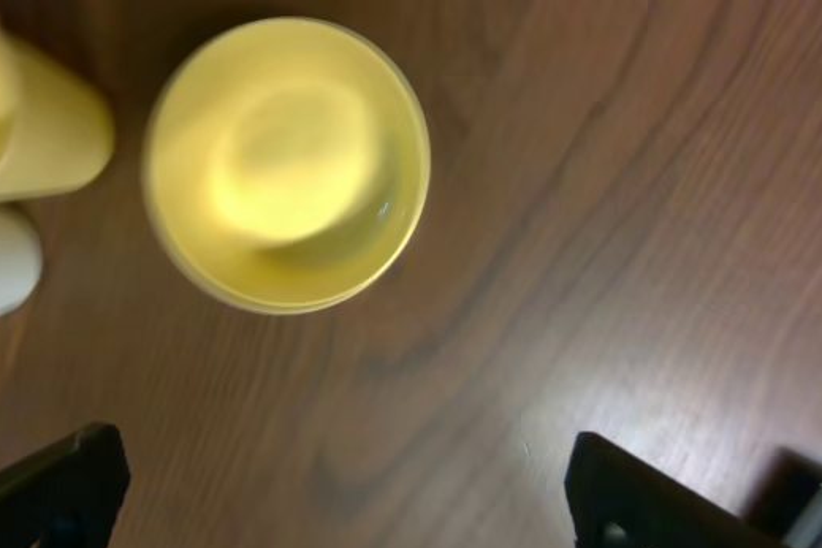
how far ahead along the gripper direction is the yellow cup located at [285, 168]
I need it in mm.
I'd say 187 mm.
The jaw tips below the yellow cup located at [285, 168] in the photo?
Yes.
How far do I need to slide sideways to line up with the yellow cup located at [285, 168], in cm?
Roughly 2.8 cm left.
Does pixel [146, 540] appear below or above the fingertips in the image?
In the image, pixel [146, 540] is below the fingertips.
